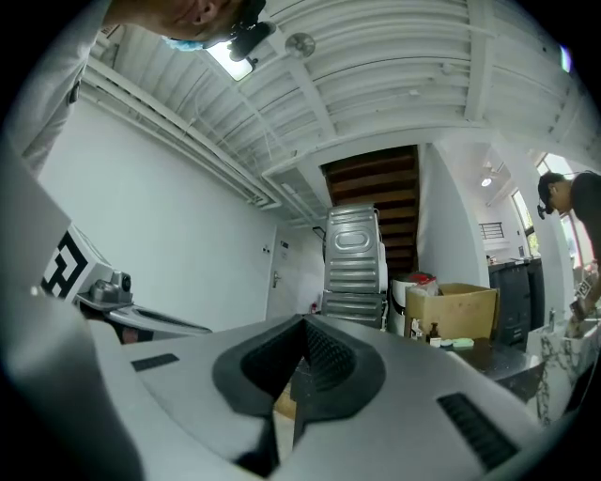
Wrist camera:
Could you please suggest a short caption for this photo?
Gripper view of a white-walled room
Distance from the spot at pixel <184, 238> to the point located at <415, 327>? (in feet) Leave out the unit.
7.8
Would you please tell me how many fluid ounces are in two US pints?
Two US pints are equal to 32 US fluid ounces.
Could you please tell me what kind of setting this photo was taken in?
It was taken indoors, in a room with white walls and a high white ceiling with exposed beams and pipes.
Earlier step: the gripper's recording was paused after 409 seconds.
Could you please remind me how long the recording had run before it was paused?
It had run for 409 seconds before it was paused.
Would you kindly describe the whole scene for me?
A fisheye view looks past a gripper with dark, textured jaws into a room with white walls and a white ceiling with exposed beams and pipes. A ribbed, silvery case-like object stands in the middle, with an open cardboard box to its right and the underside of brown wooden stairs behind. One person is partly visible at the top left, and another in dark clothing and a cap leans over at the right edge.
